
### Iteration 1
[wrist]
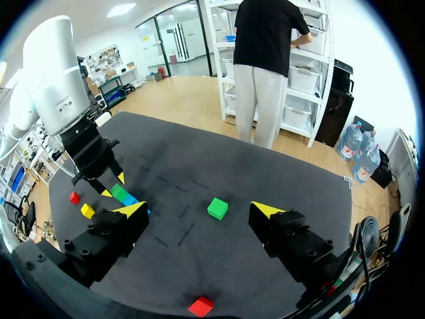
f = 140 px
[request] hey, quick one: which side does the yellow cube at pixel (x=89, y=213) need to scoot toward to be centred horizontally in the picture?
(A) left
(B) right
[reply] B
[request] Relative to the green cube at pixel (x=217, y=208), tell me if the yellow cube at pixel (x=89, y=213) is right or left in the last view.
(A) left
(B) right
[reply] A
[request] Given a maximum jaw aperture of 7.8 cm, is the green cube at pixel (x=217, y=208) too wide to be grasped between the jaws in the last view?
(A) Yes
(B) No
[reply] B

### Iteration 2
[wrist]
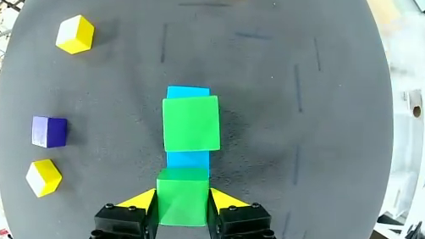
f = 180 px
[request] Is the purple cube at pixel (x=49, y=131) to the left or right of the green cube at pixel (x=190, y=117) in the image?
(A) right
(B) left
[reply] B
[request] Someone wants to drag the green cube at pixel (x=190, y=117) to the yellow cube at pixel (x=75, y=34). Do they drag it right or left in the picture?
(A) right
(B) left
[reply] B
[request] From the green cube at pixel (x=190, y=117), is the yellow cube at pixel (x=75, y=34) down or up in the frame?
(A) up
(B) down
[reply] A

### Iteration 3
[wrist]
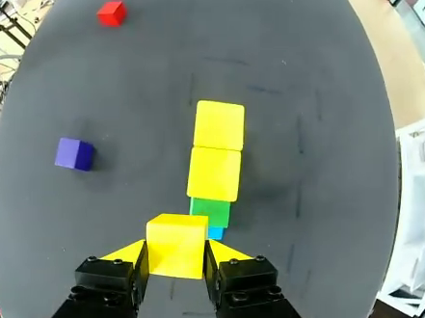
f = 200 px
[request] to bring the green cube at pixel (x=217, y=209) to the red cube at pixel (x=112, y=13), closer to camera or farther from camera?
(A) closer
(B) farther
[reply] B
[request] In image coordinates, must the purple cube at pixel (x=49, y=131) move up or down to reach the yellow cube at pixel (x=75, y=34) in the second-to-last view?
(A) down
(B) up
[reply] B
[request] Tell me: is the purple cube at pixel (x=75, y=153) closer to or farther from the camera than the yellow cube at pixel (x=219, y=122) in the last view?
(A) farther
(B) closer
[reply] A
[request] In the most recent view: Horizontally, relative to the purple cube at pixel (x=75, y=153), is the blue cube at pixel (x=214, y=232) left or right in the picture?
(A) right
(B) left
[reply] A
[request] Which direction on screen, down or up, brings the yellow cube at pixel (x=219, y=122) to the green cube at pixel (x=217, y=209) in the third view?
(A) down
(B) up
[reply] A
